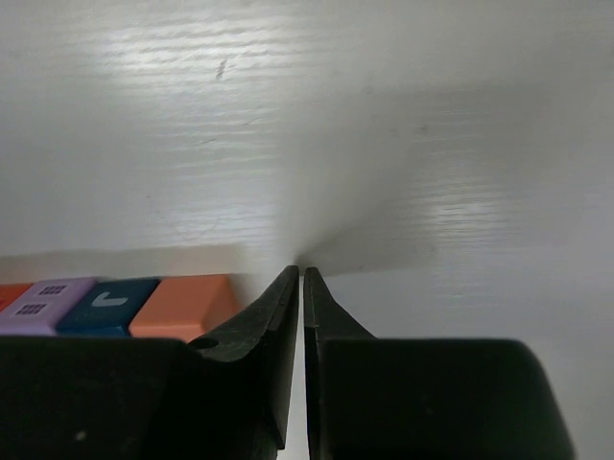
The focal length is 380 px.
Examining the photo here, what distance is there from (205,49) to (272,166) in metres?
0.042

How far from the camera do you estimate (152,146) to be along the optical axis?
0.133 metres

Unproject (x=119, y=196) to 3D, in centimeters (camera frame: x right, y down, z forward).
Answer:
(-7.6, -1.2, 14.4)

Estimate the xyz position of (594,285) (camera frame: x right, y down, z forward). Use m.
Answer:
(0.108, 0.022, 0.144)

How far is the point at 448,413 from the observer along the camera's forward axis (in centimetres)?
2.9

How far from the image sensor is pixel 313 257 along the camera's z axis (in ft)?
0.491

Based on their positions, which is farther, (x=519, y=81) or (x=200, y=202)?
(x=200, y=202)

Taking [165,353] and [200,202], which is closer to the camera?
[165,353]

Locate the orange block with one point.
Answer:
(182, 305)

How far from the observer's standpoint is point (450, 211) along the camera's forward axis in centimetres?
13.5

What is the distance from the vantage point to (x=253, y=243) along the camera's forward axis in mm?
149

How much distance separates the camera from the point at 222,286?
0.496ft

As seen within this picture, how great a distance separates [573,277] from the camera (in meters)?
0.143

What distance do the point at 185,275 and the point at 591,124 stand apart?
0.157m

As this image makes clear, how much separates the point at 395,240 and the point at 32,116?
13.8 cm

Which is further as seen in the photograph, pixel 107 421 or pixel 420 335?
pixel 420 335

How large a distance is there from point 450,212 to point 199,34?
0.334 feet

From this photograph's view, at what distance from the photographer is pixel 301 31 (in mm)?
111
